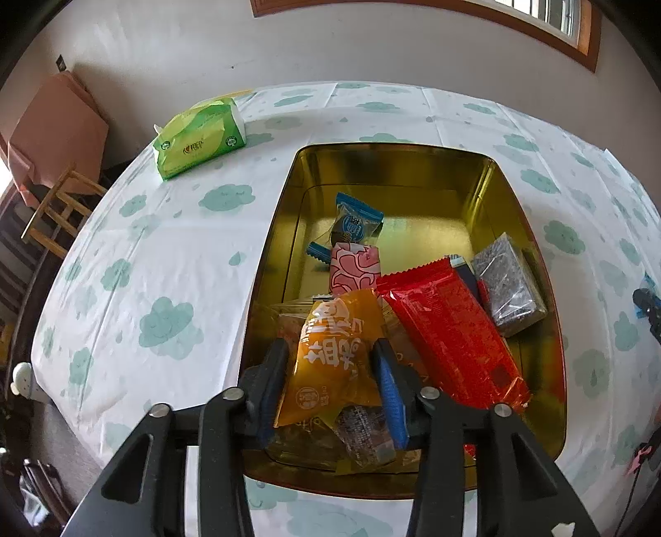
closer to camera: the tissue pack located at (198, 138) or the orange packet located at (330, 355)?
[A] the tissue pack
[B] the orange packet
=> B
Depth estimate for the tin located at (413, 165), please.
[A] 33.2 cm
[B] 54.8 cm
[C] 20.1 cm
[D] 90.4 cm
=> C
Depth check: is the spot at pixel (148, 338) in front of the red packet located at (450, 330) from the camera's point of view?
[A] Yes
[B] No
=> B
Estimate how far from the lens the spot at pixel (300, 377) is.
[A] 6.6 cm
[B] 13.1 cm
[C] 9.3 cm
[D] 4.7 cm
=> C
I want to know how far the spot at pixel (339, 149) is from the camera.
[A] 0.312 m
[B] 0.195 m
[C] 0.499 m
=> B
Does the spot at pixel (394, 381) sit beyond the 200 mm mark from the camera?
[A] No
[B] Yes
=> A
